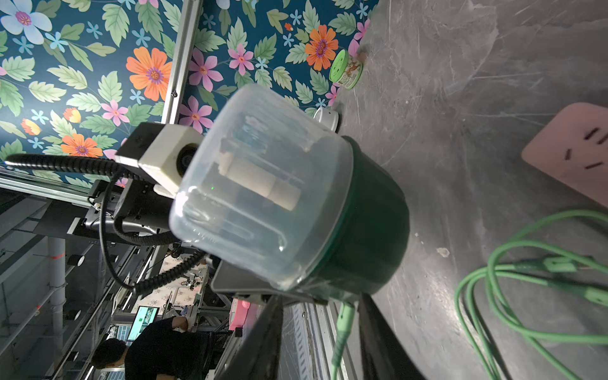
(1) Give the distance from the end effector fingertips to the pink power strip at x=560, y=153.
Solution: 20.0 centimetres, roughly.
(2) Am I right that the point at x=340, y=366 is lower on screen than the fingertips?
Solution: Yes.
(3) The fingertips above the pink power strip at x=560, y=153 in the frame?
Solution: No.
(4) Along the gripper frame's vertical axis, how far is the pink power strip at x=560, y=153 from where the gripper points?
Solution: Go 3.8 centimetres up.
